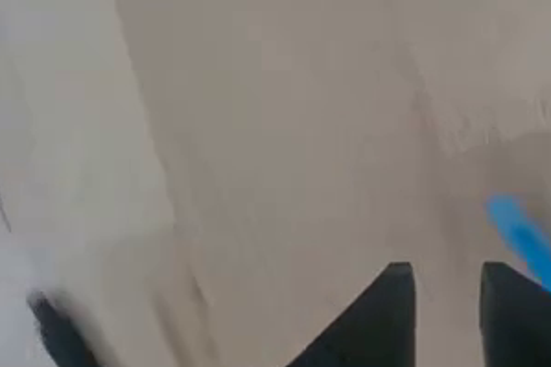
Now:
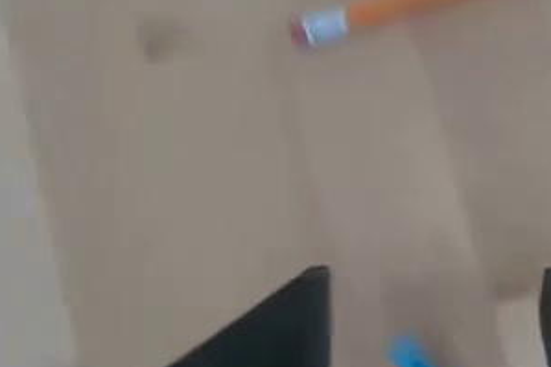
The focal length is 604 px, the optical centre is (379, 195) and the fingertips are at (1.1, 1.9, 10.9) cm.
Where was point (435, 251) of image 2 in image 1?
[544, 111]
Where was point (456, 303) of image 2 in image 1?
out of view
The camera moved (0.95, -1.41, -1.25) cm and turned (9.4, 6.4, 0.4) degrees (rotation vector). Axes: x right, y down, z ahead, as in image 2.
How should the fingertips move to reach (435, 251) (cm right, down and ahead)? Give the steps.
Same point in image 1: (544, 111)
Lens distortion: small
Corrected for the turn = (544, 111) rotated by (-9.4, -6.4, -0.4) degrees = (472, 211)
Disparity in y = 211 - 251 = -40 px
Pixels from centre = 211 - 195 = 16 px
Depth = (focal length × move down - pixels from centre × move ahead) / disparity = (604 × (-1.41) - 16 × (-1.25)) / (-40) = (-851.64 - (-20)) / (-40) = -831.64 / (-40) = 20.8 cm
Right of the camera = (x - centre x) × depth / focal length = (435 - 379) × 20.8 / 604 = 1.9 cm
Down from the camera = (y - centre y) × depth / focal length = (251 - 195) × 20.8 / 604 = 1.9 cm
From the fingertips = (right, down, depth) - fingertips = (1.9, 1.9, 20.8) - (1.1, 1.9, 10.9) = (0.8, 0.0, 9.9) cm
Between the fingers? no
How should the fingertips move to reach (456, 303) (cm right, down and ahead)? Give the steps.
Same point in image 1: out of view, so can't triangulate
Estimated depth ≈ 20.4 cm
Right of the camera = (x - centre x) × depth / focal length = (456 - 379) × 20.4 / 604 = 2.6 cm
Down from the camera = (y - centre y) × depth / focal length = (303 - 195) × 20.4 / 604 = 3.6 cm
From the fingertips = (right, down, depth) - fingertips = (2.6, 3.6, 20.4) - (1.1, 1.9, 10.9) = (1.5, 1.7, 9.5) cm
Between the fingers? no
